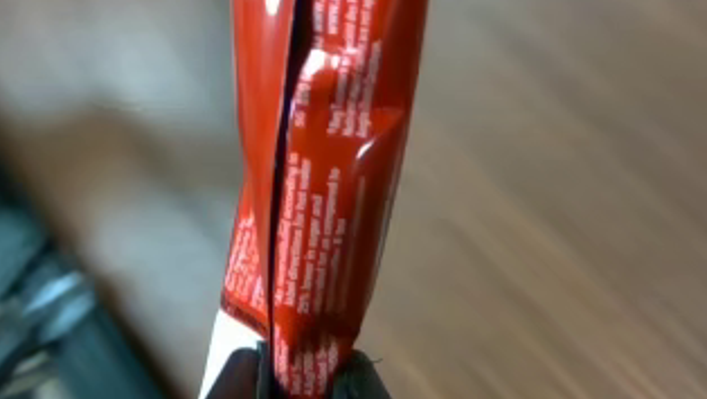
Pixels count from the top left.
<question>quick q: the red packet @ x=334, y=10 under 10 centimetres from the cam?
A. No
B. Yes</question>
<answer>B</answer>
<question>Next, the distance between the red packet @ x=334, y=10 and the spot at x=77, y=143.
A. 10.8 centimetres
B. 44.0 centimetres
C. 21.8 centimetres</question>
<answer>B</answer>
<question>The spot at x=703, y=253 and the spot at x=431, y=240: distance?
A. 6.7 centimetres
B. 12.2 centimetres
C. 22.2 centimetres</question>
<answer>B</answer>
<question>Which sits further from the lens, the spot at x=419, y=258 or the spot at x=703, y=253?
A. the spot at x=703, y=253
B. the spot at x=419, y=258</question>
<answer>B</answer>
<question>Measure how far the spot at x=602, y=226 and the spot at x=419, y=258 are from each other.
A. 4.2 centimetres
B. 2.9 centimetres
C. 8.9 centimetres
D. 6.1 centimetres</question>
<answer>C</answer>
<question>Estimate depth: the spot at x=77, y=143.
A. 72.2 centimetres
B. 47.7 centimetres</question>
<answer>B</answer>
